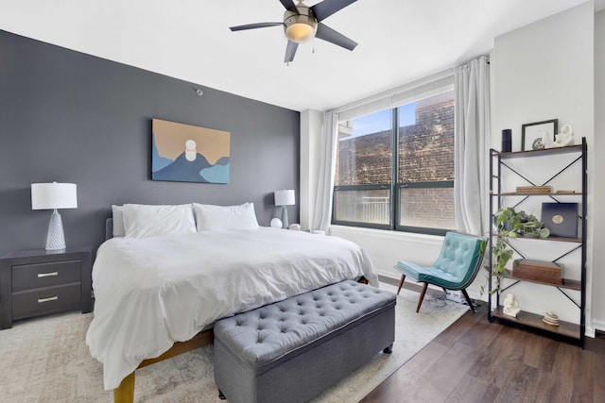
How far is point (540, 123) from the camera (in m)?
2.395
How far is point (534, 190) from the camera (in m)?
2.258
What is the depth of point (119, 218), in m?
2.979
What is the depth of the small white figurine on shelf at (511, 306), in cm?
242.4
